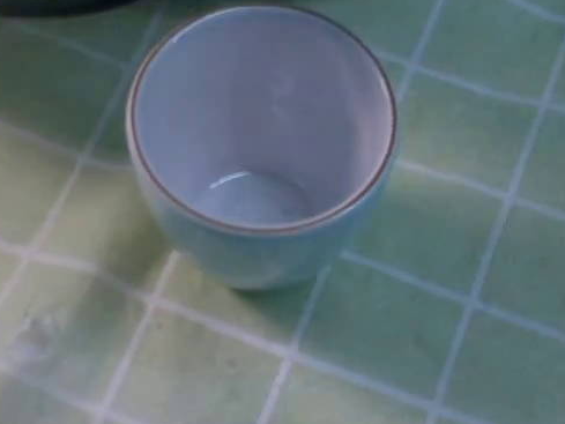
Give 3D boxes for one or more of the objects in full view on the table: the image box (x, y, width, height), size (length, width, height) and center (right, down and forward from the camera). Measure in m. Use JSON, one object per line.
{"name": "light blue cup", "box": [126, 6, 273, 284], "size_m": [0.072, 0.070, 0.075], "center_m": [-0.007, -0.010, 0.317]}

